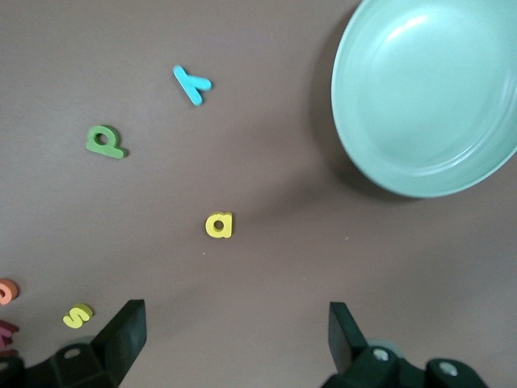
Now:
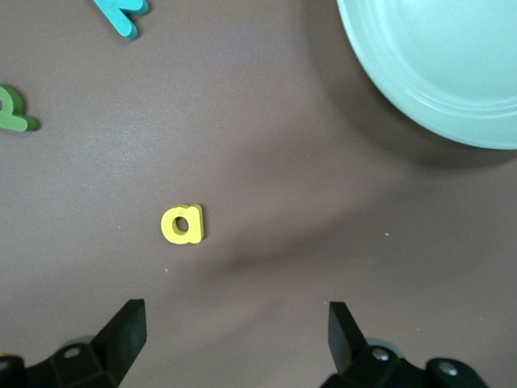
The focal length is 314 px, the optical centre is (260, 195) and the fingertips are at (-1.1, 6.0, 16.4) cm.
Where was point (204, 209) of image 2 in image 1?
[234, 216]
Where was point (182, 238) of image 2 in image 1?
[219, 233]
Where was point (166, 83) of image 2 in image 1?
[218, 135]
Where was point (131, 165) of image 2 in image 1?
[189, 184]
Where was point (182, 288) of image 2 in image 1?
[213, 268]
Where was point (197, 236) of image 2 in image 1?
[229, 233]
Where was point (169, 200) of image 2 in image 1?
[213, 208]
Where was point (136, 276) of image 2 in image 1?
[184, 257]
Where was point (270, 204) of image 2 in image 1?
[275, 215]
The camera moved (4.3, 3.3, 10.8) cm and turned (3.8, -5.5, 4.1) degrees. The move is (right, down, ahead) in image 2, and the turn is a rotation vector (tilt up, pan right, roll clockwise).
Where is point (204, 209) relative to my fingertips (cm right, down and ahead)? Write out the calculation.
In image 1: (234, 216)
Lens distortion: small
Corrected for the turn = (234, 216) rotated by (-3.8, 5.5, -4.1) degrees = (266, 238)
Shift in x = 266 - 204 = 62 px
Pixels from centre = 266 - 260 = 6 px
Depth = (focal length * move right - pixels from centre * move ahead) / shift = (314 * 4.3 - 6 * 10.8) / 62 = (1350.2 - 64.8) / 62 = 1285.4 / 62 = 20.7 cm
Right of the camera = (x - centre x) * depth / focal length = (204 - 260) * 20.7 / 314 = -3.7 cm
Down from the camera = (y - centre y) * depth / focal length = (209 - 195) * 20.7 / 314 = 0.9 cm
Offset = (right, down, depth) - fingertips = (-3.7, 0.9, 20.7) - (-1.1, 6.0, 16.4) = (-2.6, -5.1, 4.3) cm
Between the fingers? no
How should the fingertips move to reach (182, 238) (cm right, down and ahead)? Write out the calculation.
In image 1: (219, 233)
Lens distortion: small
Corrected for the turn = (219, 233) rotated by (-3.8, 5.5, -4.1) degrees = (253, 256)
Shift in x = 253 - 182 = 71 px
Pixels from centre = 253 - 260 = -7 px
Depth = (focal length * move right - pixels from centre * move ahead) / shift = (314 * 4.3 - (-7) * 10.8) / 71 = (1350.2 - (-75.6)) / 71 = 1425.8 / 71 = 20.1 cm
Right of the camera = (x - centre x) * depth / focal length = (182 - 260) * 20.1 / 314 = -5.0 cm
Down from the camera = (y - centre y) * depth / focal length = (238 - 195) * 20.1 / 314 = 2.8 cm
Offset = (right, down, depth) - fingertips = (-5.0, 2.8, 20.1) - (-1.1, 6.0, 16.4) = (-3.9, -3.2, 3.7) cm
Between the fingers? no
